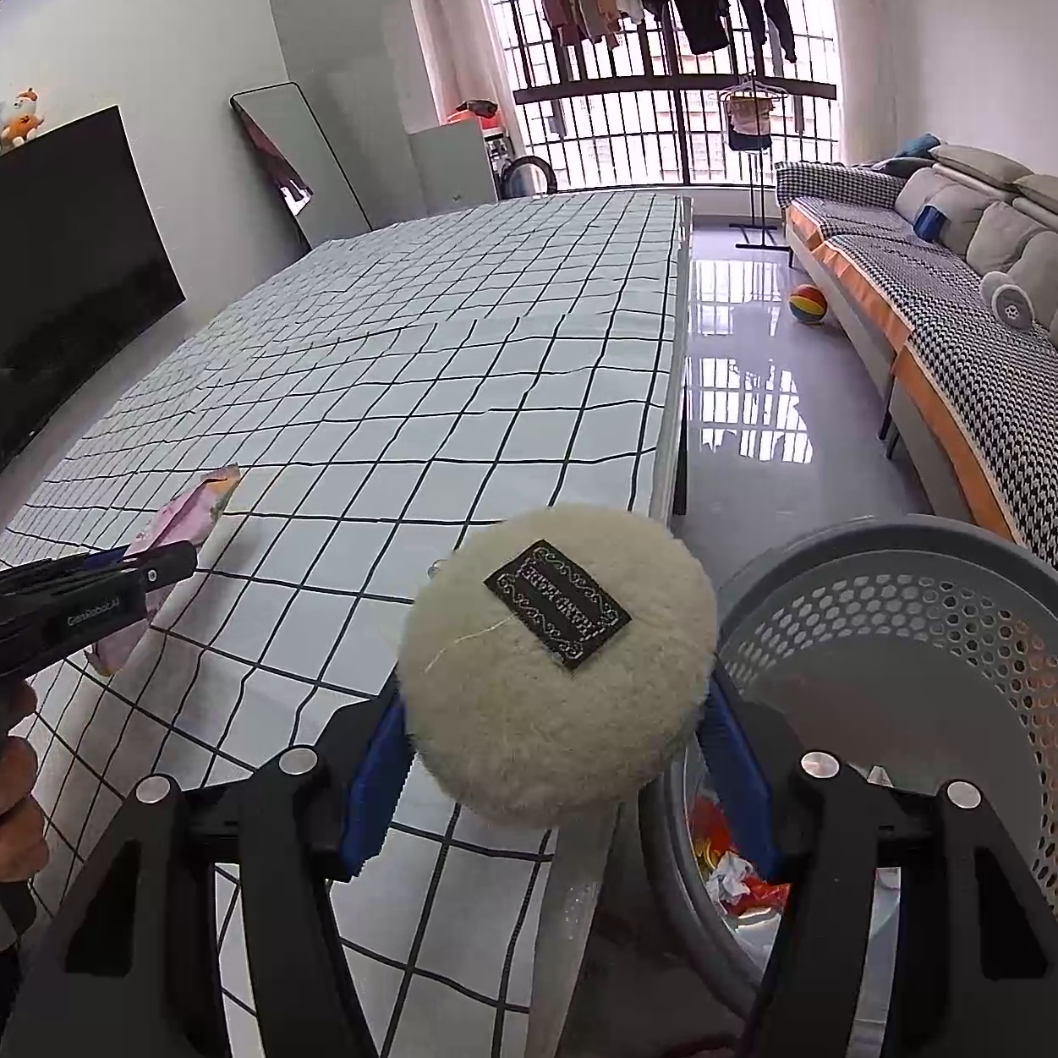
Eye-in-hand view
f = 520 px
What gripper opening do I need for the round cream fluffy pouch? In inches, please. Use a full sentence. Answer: The true width of the round cream fluffy pouch is 2.3 inches.
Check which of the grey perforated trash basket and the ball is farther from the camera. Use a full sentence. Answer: Looking at the grey perforated trash basket and the ball, the one further back is the ball.
